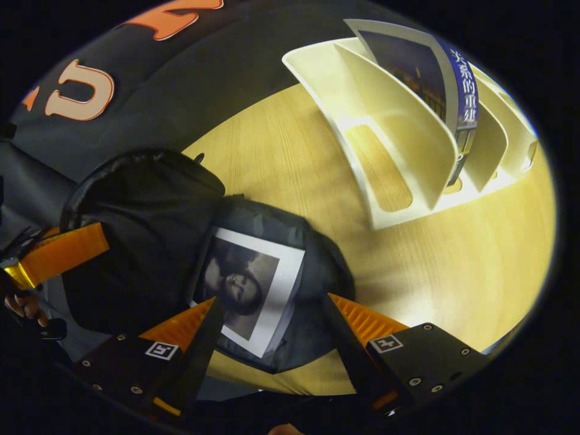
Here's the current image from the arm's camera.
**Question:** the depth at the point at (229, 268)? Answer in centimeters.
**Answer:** It's about 25.7 cm away.

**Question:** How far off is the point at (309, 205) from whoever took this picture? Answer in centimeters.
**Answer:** Somewhere near 27.9 cm.

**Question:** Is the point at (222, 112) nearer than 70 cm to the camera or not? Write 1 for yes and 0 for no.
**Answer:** 1

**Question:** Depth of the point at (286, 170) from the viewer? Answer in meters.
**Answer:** Close to 0.329 m.

